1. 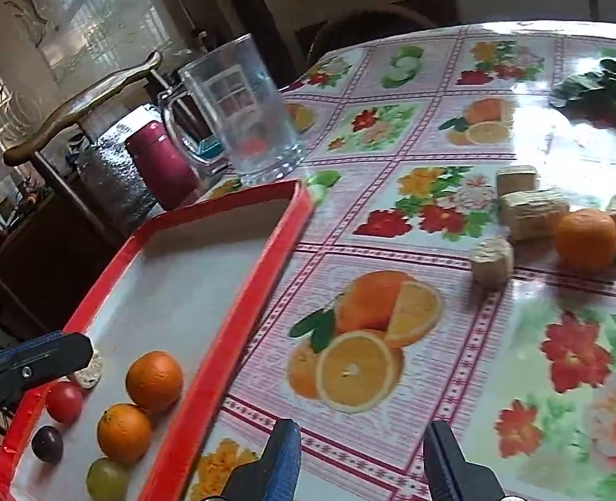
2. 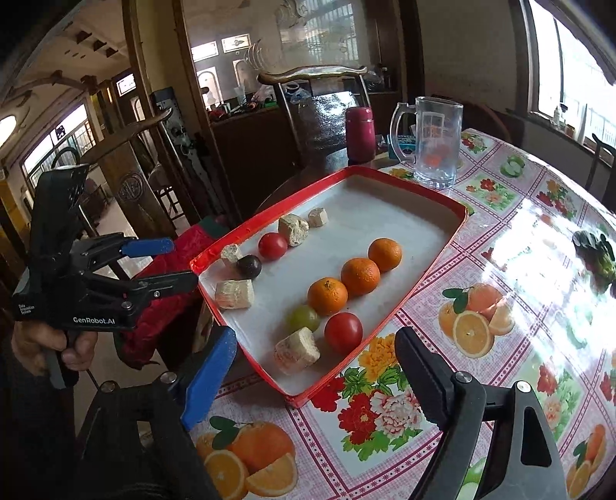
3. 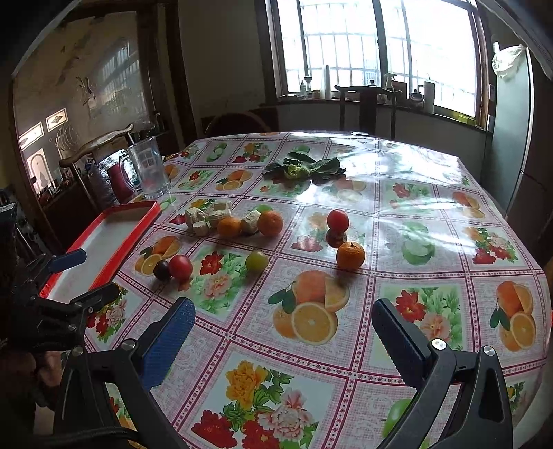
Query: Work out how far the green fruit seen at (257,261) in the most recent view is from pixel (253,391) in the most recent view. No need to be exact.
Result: 14 cm
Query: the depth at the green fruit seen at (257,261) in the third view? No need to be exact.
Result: Its depth is about 25 cm.
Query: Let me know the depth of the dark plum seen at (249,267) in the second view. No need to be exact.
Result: Close to 24 cm.
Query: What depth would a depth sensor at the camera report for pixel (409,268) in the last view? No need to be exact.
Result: Looks like 22 cm.
